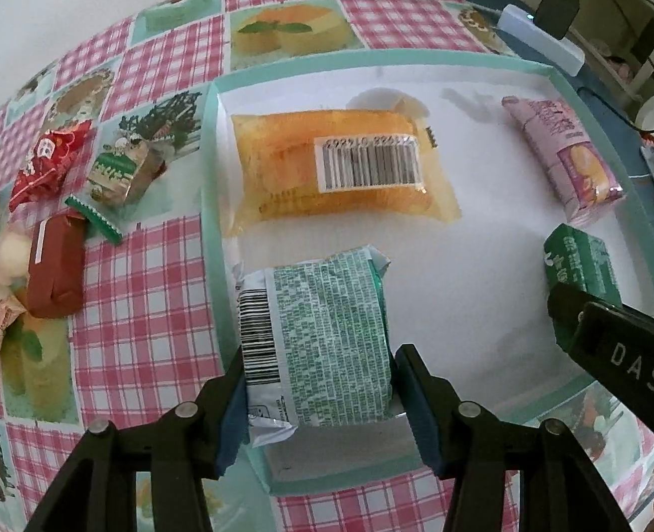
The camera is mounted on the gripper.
How far does the pink checked cloth at x=146, y=288 lie from the point of view of this shot?
Options: 86 mm | 156 mm
Answer: 156 mm
Checking: how far is the orange packet at x=341, y=167 from my camera right now?
Options: 128 mm | 222 mm
Answer: 128 mm
what depth is the pale green packet at x=327, y=334 at
Options: 46 mm | 100 mm
Answer: 100 mm
Straight-line distance, the pale green packet at x=327, y=334 to the orange packet at x=341, y=167?
Options: 71 mm | 154 mm | 334 mm
Answer: 71 mm
Depth reading at the point at x=314, y=201?
Options: 132 mm | 468 mm | 248 mm
Answer: 132 mm
depth of the point at x=185, y=274
Options: 159 mm | 340 mm
Answer: 159 mm
